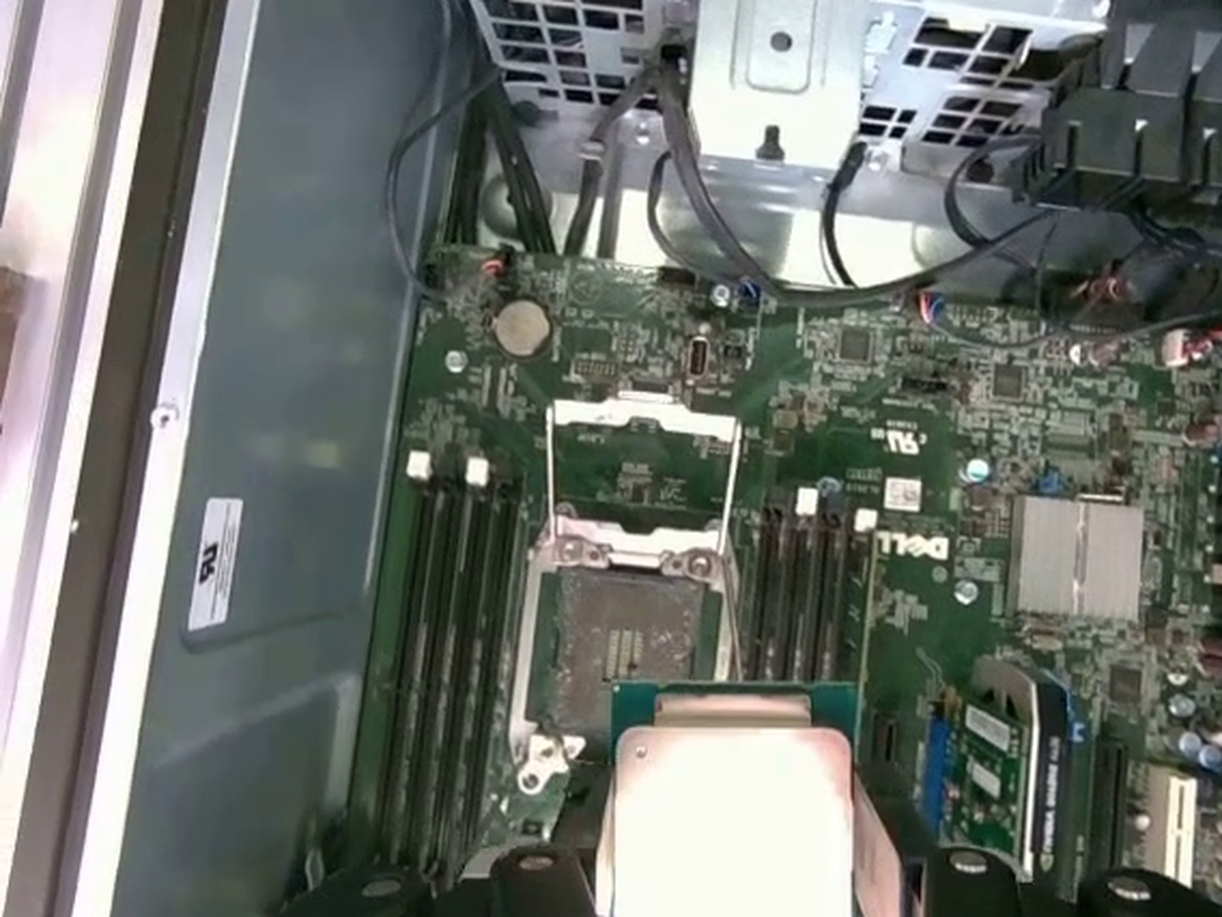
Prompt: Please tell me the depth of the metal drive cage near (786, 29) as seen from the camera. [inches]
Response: About 9.5 in.

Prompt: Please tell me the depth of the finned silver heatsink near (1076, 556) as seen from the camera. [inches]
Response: About 11.8 in.

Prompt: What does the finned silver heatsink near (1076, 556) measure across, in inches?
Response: About 1.8 in.

